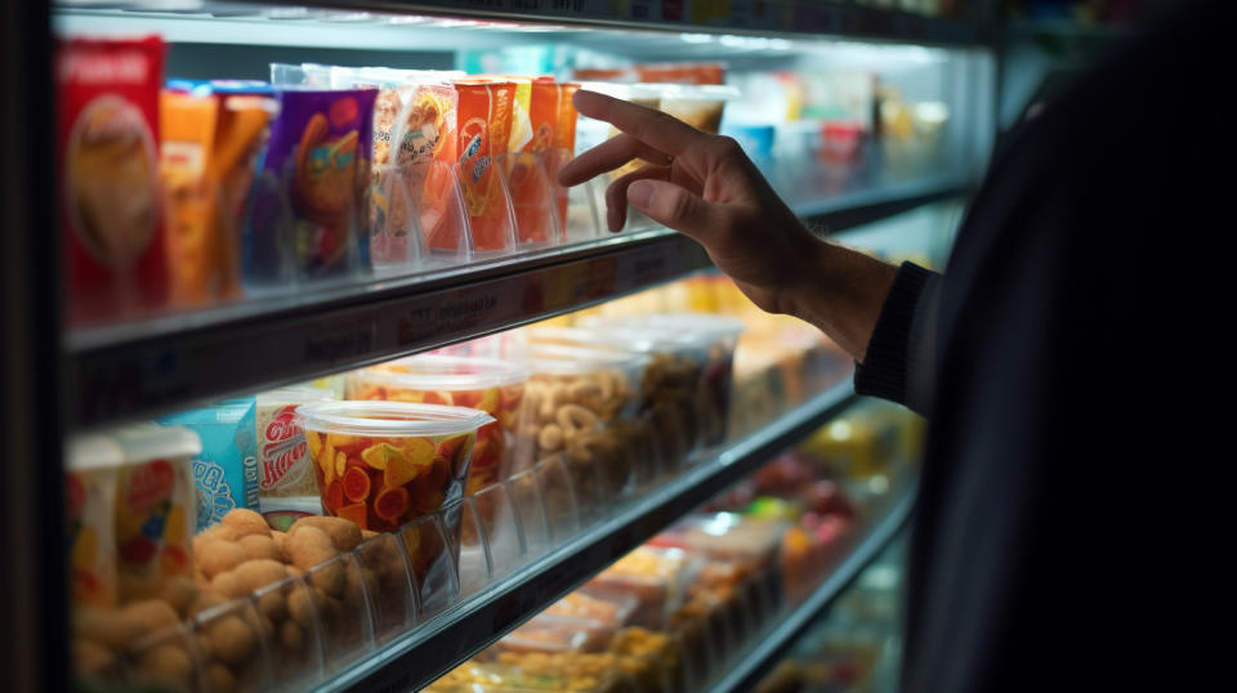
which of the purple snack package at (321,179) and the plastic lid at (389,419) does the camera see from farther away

plastic lid

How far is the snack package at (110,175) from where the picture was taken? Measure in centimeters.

97.9

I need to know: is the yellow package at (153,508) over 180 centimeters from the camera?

No.

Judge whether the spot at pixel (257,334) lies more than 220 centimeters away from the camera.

No.

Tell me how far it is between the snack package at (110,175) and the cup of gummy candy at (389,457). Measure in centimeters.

37.0

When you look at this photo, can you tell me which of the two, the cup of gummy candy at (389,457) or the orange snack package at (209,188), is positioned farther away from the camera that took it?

cup of gummy candy

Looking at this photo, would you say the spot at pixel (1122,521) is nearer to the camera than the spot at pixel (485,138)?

Yes.

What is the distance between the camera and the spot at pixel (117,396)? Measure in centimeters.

96.0

